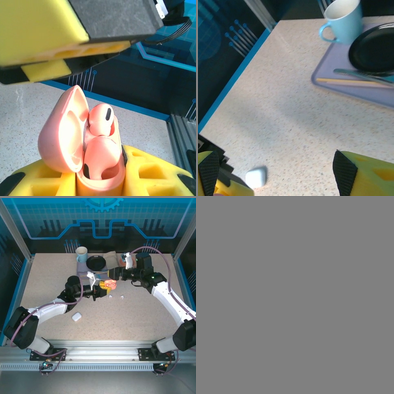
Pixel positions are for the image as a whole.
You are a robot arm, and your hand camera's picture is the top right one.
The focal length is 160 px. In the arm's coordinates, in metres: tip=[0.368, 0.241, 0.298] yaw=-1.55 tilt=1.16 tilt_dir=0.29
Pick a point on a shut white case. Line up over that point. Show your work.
Shut white case: at (255, 177)
Where the gripper would land: (360, 195)
Offset right in the image ≈ -0.234 m
Offset up in the image ≈ 0.051 m
Image right, in the arm's axes = (cos(yaw), sin(yaw)) = (cos(-1.55), sin(-1.55)) = (0.021, -1.000)
Image up, in the arm's axes = (-sin(yaw), cos(yaw)) = (1.000, 0.021)
Move = offset right * image right + offset up * image up = -0.234 * (0.021, -1.000) + 0.051 * (1.000, 0.021) = (0.046, 0.235) m
Target = tip + move = (0.368, 0.241) + (0.046, 0.235) = (0.414, 0.476) m
Length of the move = sqrt(0.046^2 + 0.235^2) = 0.239 m
Lined up before moving (within 0.02 m)? 0.239 >= 0.02, so no
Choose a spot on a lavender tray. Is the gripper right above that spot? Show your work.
Lavender tray: at (331, 65)
Where the gripper would land: (360, 195)
Offset right in the image ≈ 0.022 m, after correcting for the viewing angle (in raw pixels, the point is left of the landing spot)
Offset up in the image ≈ 0.321 m
Image right, in the arm's axes = (cos(yaw), sin(yaw)) = (cos(-1.55), sin(-1.55)) = (0.021, -1.000)
Image up, in the arm's axes = (-sin(yaw), cos(yaw)) = (1.000, 0.021)
Move = offset right * image right + offset up * image up = 0.022 * (0.021, -1.000) + 0.321 * (1.000, 0.021) = (0.321, -0.015) m
Target = tip + move = (0.368, 0.241) + (0.321, -0.015) = (0.689, 0.226) m
Length of the move = sqrt(0.321^2 + (-0.015)^2) = 0.321 m
Lined up (within 0.02 m)? 0.321 >= 0.02, so no
